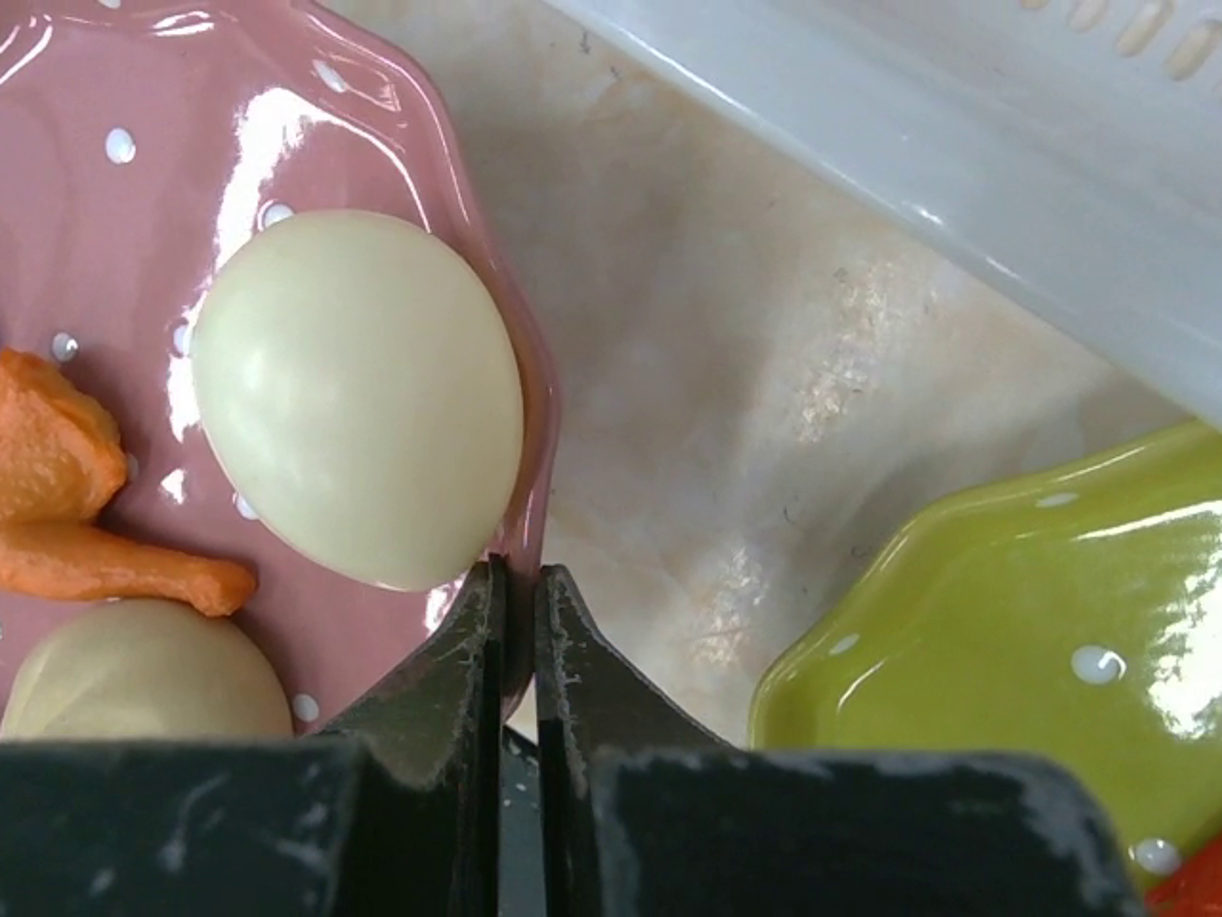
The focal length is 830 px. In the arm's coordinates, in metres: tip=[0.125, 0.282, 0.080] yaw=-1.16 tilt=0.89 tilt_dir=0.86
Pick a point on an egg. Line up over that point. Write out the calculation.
Egg: at (354, 367)
Going straight down, the gripper lands at: (659, 524)
Gap right in the image ~ -0.010 m
Gap up in the image ~ 0.037 m
Image right, in the arm's axes = (cos(yaw), sin(yaw)) = (cos(-1.16), sin(-1.16)) = (0.399, -0.917)
Image up, in the arm's axes = (-sin(yaw), cos(yaw)) = (0.917, 0.399)
Move = gap right * image right + gap up * image up = -0.010 * (0.399, -0.917) + 0.037 * (0.917, 0.399) = (0.030, 0.024) m
Goal = tip + move = (0.125, 0.282) + (0.030, 0.024) = (0.155, 0.306) m
Length of the move = sqrt(0.030**2 + 0.024**2) = 0.038 m
Lined up before moving (within 0.02 m)? 0.038 >= 0.02, so no
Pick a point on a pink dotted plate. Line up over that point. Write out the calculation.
Pink dotted plate: at (50, 148)
Going straight down, the gripper lands at: (659, 524)
Gap right in the image ~ -0.104 m
Gap up in the image ~ 0.084 m
Image right, in the arm's axes = (cos(yaw), sin(yaw)) = (cos(-1.16), sin(-1.16)) = (0.399, -0.917)
Image up, in the arm's axes = (-sin(yaw), cos(yaw)) = (0.917, 0.399)
Move = gap right * image right + gap up * image up = -0.104 * (0.399, -0.917) + 0.084 * (0.917, 0.399) = (0.036, 0.129) m
Goal = tip + move = (0.125, 0.282) + (0.036, 0.129) = (0.161, 0.411) m
Length of the move = sqrt(0.036**2 + 0.129**2) = 0.134 m
Lined up before moving (within 0.02 m)? 0.134 >= 0.02, so no
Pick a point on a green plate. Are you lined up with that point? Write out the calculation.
Green plate: at (1102, 616)
Going straight down, the gripper lands at: (659, 524)
Gap right in the image ~ 0.094 m
Gap up in the image ~ -0.009 m
Image right, in the arm's axes = (cos(yaw), sin(yaw)) = (cos(-1.16), sin(-1.16)) = (0.399, -0.917)
Image up, in the arm's axes = (-sin(yaw), cos(yaw)) = (0.917, 0.399)
Move = gap right * image right + gap up * image up = 0.094 * (0.399, -0.917) + (-0.009) * (0.917, 0.399) = (0.029, -0.090) m
Goal = tip + move = (0.125, 0.282) + (0.029, -0.090) = (0.154, 0.192) m
Length of the move = sqrt(0.029**2 + (-0.090)**2) = 0.095 m
Lined up (within 0.02 m)? 0.095 >= 0.02, so no
